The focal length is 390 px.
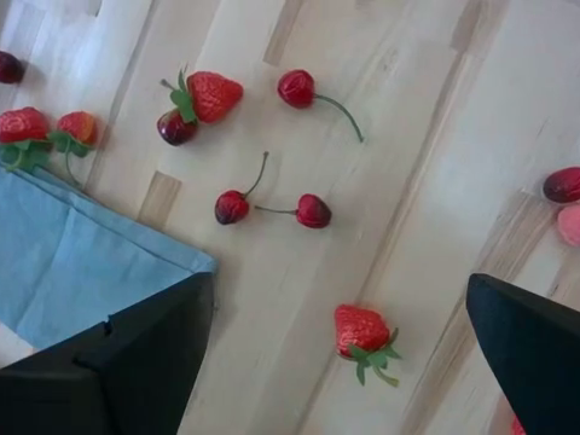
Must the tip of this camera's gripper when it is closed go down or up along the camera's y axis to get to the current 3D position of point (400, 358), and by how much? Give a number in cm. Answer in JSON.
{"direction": "down", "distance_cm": 6.1}

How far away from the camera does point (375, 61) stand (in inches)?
9.62

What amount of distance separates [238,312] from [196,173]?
0.327ft

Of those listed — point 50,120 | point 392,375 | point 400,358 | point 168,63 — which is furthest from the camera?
point 50,120

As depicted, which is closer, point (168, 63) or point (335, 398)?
point (335, 398)

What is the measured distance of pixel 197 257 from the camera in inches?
10.39

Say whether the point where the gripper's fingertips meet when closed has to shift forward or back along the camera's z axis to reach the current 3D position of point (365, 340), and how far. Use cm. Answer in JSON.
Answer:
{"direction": "forward", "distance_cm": 11.1}

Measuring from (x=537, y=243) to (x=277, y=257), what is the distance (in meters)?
0.159

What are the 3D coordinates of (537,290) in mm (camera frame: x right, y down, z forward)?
(146, 43, 223)

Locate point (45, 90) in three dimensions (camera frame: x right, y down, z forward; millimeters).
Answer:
(-185, -96, 302)

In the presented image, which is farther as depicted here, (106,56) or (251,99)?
(106,56)

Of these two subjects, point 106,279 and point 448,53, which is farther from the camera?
point 106,279

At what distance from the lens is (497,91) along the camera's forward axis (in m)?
0.228

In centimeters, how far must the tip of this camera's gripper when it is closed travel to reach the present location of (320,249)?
14.5

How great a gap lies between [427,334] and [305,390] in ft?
0.290

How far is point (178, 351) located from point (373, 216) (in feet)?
0.594

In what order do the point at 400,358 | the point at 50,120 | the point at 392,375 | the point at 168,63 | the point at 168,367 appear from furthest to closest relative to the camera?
the point at 50,120 > the point at 168,63 > the point at 392,375 > the point at 400,358 > the point at 168,367

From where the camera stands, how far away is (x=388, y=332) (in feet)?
0.755

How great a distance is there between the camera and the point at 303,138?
10.05 inches

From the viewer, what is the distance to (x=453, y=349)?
23.5 cm

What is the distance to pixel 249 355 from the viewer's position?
26.6 cm

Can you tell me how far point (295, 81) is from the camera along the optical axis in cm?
23.9

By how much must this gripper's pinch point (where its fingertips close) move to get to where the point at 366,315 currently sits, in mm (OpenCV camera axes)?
(31, 38, 121)

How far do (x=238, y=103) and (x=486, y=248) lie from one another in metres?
0.183

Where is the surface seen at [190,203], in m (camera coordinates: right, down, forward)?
(-0.069, -0.009, 0.275)

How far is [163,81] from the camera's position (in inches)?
10.97
